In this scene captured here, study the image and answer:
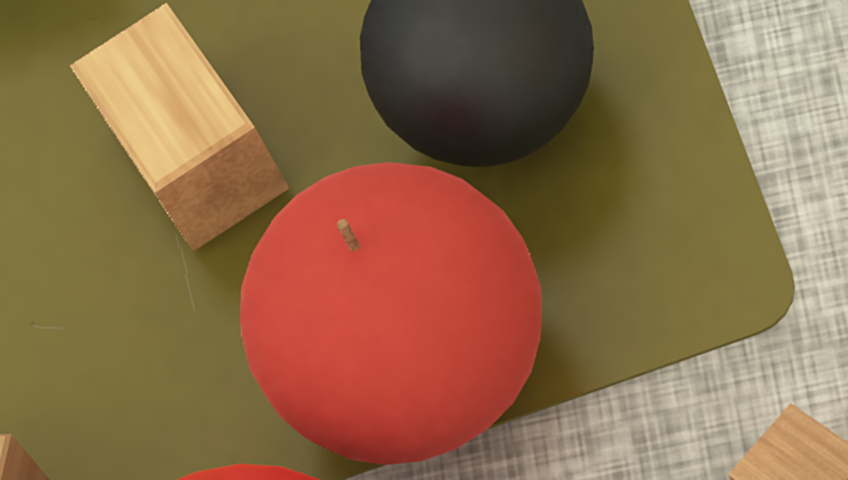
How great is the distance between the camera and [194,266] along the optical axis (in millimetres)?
734

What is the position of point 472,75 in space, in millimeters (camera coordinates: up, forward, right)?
(38, 682, 11)

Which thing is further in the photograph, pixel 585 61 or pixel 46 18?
pixel 46 18

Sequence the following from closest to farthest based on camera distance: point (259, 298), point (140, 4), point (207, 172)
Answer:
point (259, 298), point (207, 172), point (140, 4)

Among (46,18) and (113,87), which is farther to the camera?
(46,18)

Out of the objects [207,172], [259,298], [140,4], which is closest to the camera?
[259,298]

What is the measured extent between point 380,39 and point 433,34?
0.02 m

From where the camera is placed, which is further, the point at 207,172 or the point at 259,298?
the point at 207,172

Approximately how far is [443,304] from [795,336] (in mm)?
93

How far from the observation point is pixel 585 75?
70.1 centimetres

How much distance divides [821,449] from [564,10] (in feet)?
0.41

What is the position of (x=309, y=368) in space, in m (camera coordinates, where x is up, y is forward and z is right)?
(-0.028, 0.648, -0.025)

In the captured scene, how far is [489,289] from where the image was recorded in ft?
2.13

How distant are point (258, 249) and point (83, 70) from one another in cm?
9.1

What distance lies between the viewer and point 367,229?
25.57 inches

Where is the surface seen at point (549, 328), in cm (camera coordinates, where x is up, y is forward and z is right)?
(-2.1, 70.0, 3.0)

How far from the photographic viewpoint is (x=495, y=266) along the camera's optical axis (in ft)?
2.14

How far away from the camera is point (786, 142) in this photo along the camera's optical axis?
710mm

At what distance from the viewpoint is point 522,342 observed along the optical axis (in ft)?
2.16

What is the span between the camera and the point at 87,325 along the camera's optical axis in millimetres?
733

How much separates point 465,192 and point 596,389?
0.06m

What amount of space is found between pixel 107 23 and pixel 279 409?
0.514 ft

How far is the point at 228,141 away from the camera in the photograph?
71.0 centimetres
